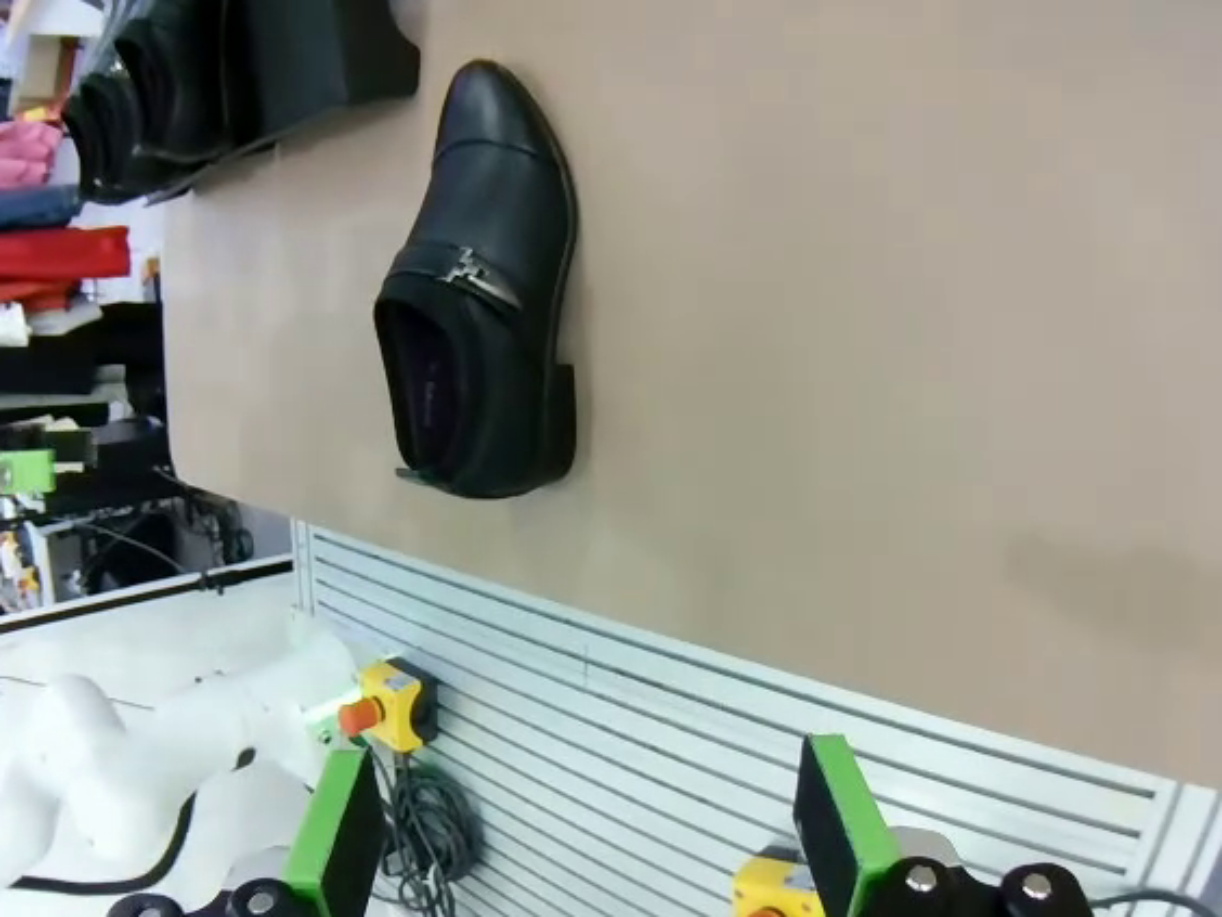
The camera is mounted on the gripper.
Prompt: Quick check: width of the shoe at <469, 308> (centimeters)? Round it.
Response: 10

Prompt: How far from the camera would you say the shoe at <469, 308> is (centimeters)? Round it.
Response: 40

